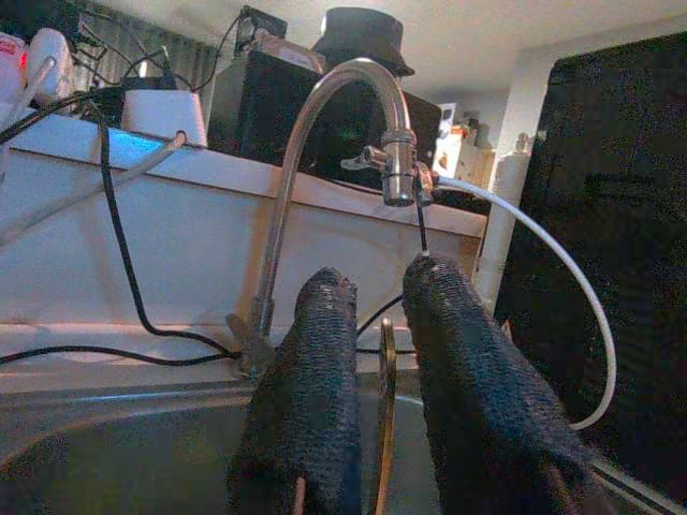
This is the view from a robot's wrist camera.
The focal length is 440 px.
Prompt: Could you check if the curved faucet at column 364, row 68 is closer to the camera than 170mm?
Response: No.

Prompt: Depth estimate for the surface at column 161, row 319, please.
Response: About 467mm.

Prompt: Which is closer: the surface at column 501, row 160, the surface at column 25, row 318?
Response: The surface at column 25, row 318.

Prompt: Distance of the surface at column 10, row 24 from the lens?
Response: About 377mm.

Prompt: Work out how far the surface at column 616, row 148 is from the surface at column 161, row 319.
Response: About 521mm.

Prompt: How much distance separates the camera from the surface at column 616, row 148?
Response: About 457mm.

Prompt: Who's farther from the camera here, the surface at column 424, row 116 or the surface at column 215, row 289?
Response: The surface at column 424, row 116.

